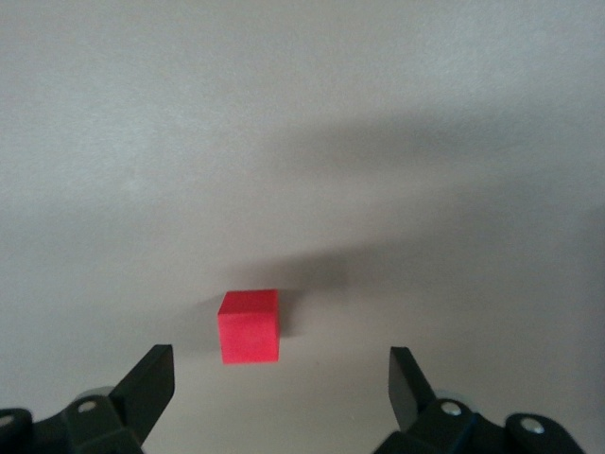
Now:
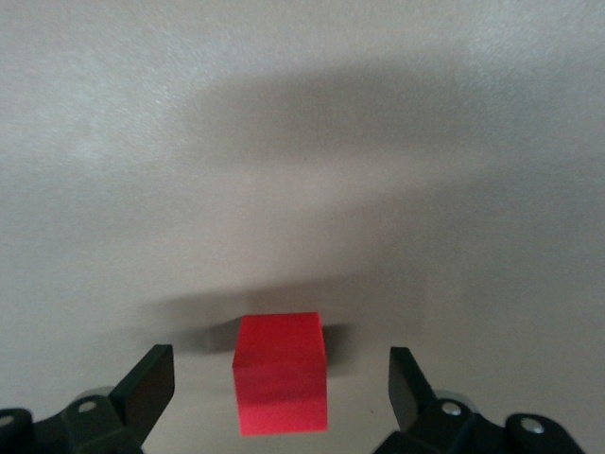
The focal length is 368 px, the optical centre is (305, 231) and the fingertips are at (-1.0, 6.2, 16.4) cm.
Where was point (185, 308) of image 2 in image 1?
[179, 291]
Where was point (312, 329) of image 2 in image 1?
[272, 297]
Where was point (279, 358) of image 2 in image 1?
[249, 309]
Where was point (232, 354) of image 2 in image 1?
[217, 310]
